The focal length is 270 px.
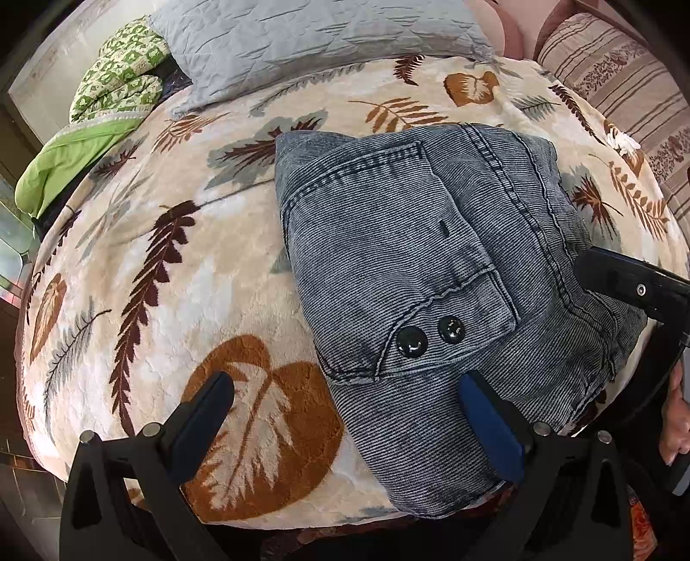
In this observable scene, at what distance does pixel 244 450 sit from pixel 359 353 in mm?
100

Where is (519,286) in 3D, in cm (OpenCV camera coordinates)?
(8.9, -0.5, 11.3)

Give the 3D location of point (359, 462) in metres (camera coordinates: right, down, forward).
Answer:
(0.009, 0.097, 0.133)

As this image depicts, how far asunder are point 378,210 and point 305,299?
0.197ft

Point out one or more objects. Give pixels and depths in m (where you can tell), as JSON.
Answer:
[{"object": "striped brown-and-beige pillow", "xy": [625, 86]}, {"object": "grey quilted pillow", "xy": [311, 43]}, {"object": "cream fleece blanket", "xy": [151, 258], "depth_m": 0.200}, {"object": "green patterned quilt", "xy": [120, 77]}]

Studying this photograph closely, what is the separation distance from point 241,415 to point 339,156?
165 millimetres

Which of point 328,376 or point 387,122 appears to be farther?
point 387,122

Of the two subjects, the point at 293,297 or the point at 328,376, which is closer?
the point at 328,376

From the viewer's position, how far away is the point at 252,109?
11.91 inches

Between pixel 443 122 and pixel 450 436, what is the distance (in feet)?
1.02

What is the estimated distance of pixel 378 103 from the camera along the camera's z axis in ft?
0.89

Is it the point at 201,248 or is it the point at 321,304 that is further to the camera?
the point at 201,248

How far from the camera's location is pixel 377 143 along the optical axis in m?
0.14

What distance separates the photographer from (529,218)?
0.12 metres

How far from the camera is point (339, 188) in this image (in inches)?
5.33

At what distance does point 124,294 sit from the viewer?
7.31 inches

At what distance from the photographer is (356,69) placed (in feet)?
1.07

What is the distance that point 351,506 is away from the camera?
0.426ft
